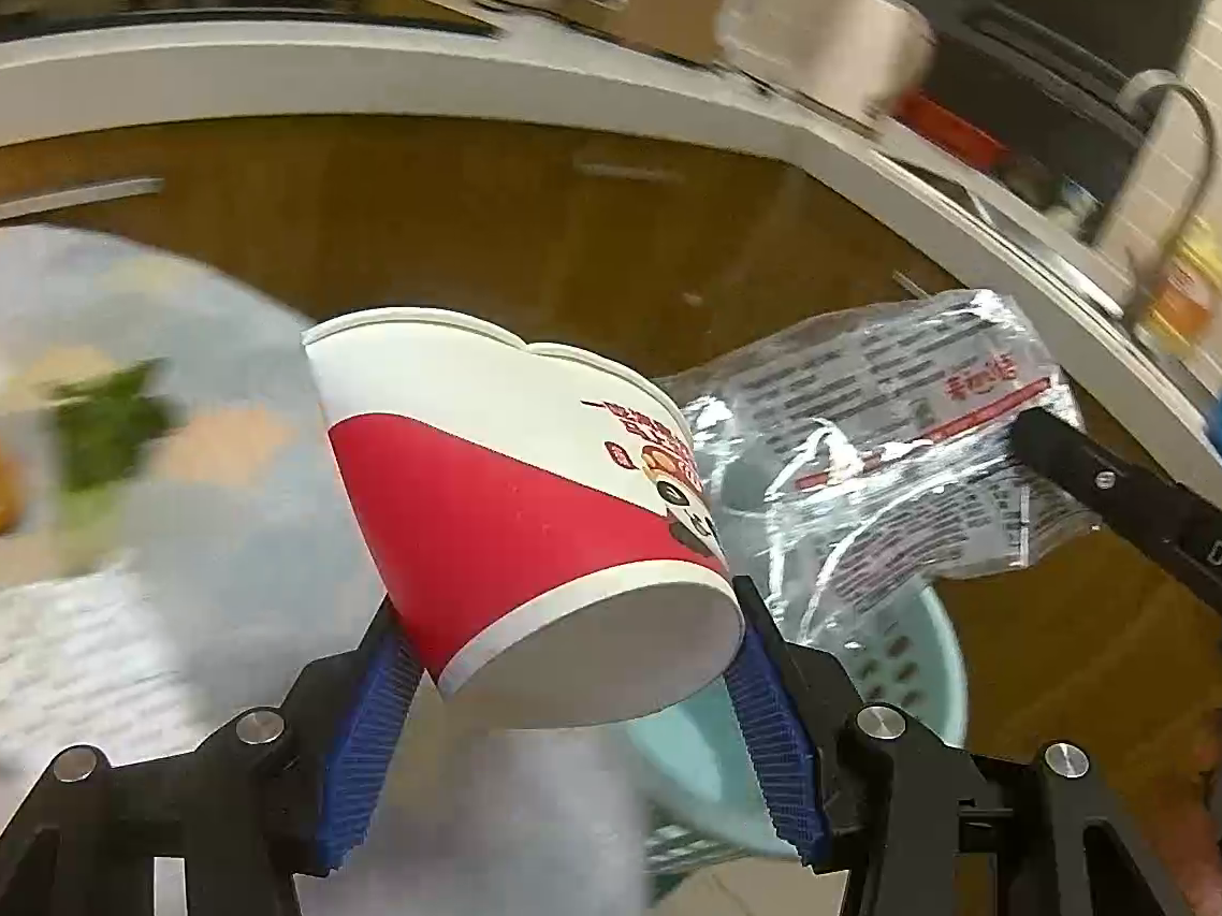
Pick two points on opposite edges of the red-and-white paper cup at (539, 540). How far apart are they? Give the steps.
Actual size ≈ 7.8 cm
Edges: (471, 318), (595, 722)
Size in pixels = √((595 − 471)² + (722 − 318)²) = 423 px
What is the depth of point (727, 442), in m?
0.195
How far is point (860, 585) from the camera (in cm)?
17.1
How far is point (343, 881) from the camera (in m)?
0.144
